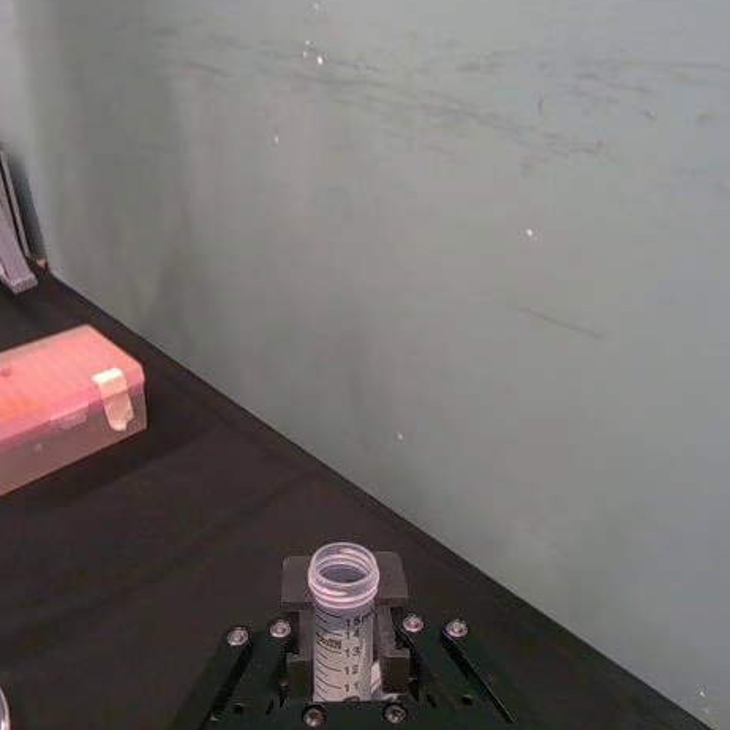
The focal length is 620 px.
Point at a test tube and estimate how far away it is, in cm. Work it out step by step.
Position in the image: (342, 596)
Edges: (315, 621), (372, 621)
Size in pixels = 372 - 315 = 57 px
Actual size ≈ 1.3 cm
Distance from the camera = focal length * actual size / size in pixels = 620 * 1.3 / 57 = 14.1 cm
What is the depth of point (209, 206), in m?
1.010
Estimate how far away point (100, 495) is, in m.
0.405
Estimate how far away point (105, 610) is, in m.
0.339
